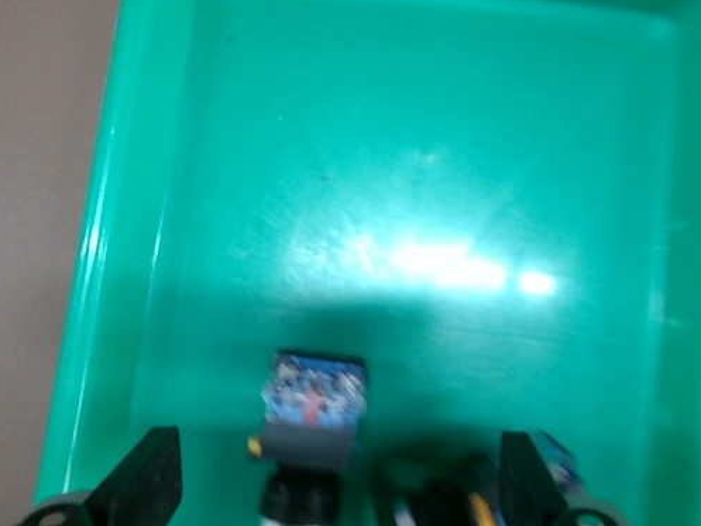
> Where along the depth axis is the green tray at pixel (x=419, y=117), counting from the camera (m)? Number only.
0.234
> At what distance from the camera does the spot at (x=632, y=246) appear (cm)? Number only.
22.4
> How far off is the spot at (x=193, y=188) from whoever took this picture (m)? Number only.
0.237
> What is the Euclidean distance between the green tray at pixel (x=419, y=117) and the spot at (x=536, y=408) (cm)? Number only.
13.2
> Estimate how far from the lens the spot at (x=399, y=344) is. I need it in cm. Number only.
22.8
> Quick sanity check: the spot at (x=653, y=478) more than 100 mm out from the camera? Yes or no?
yes
